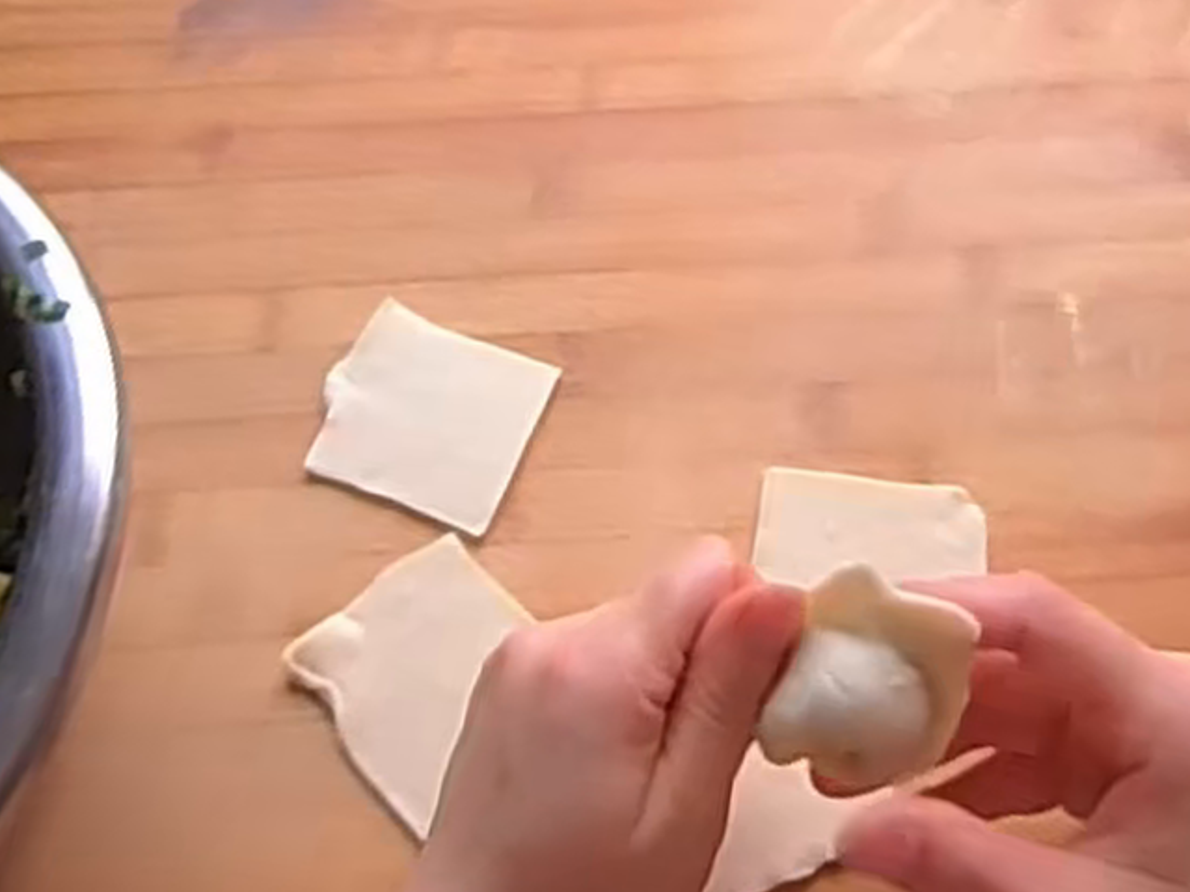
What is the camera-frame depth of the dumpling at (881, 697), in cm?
29.3
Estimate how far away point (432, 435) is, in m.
0.397
